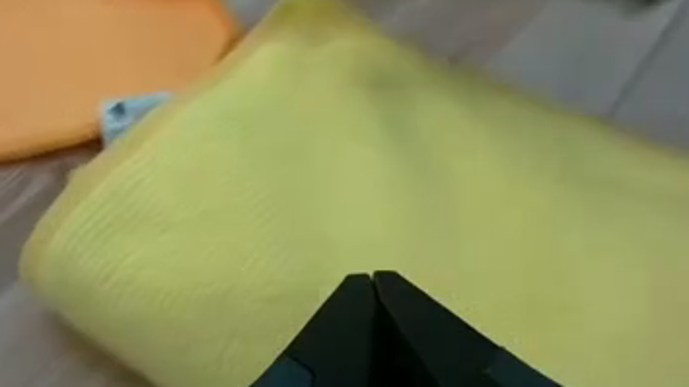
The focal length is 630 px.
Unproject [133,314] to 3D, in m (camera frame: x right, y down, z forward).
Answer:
(-0.043, 0.024, 0.125)

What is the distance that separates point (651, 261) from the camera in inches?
6.47

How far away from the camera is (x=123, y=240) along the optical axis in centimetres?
13.0

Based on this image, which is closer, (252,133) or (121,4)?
(252,133)

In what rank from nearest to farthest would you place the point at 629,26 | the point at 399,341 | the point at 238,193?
the point at 399,341 < the point at 238,193 < the point at 629,26

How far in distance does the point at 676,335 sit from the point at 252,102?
116mm

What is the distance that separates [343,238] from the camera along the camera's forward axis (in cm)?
14.9

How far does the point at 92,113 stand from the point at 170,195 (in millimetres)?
57

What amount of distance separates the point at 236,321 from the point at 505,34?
16.5 cm

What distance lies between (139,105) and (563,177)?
0.396ft

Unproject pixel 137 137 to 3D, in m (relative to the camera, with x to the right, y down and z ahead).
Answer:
(-0.050, -0.013, 0.147)

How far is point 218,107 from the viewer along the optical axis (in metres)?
0.158

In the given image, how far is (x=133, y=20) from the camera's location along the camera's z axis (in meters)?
0.211

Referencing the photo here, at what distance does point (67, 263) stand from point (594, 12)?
0.228 meters

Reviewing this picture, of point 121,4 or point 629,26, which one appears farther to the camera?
point 629,26

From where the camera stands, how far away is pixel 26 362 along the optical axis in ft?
0.423

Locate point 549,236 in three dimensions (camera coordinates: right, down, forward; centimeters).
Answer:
(5.2, 1.1, 16.4)

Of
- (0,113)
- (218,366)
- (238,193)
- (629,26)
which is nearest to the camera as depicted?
(218,366)

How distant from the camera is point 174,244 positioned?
134mm

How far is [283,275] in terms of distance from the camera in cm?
13.9

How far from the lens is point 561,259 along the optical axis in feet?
0.525

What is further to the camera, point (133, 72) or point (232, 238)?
point (133, 72)

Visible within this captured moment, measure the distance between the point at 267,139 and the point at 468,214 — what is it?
5.4cm
